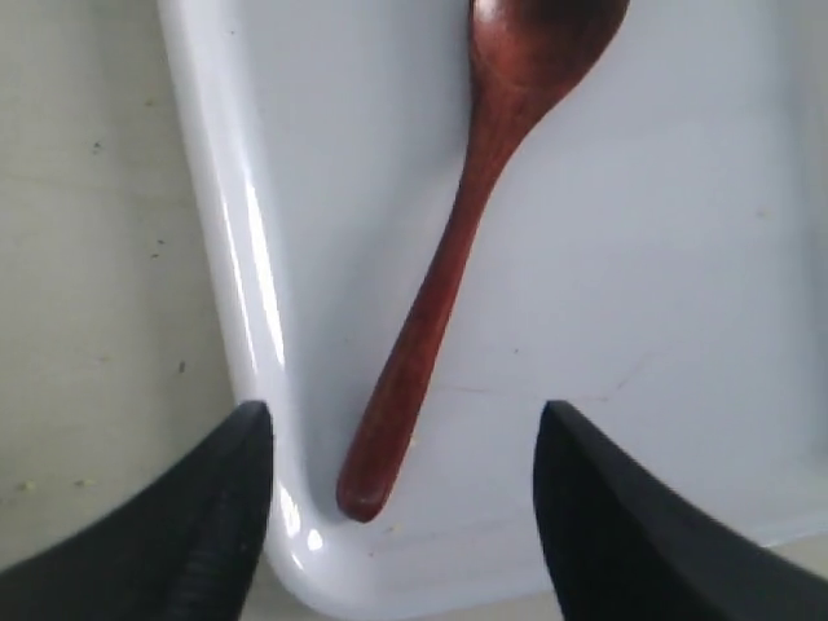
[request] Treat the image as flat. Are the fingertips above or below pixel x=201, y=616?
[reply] Above
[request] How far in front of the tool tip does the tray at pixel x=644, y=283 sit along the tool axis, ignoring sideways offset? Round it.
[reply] 8 cm
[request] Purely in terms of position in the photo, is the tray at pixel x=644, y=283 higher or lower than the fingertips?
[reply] Higher
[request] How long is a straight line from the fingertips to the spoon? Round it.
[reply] 12 cm
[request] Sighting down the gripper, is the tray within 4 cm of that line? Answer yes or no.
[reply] No
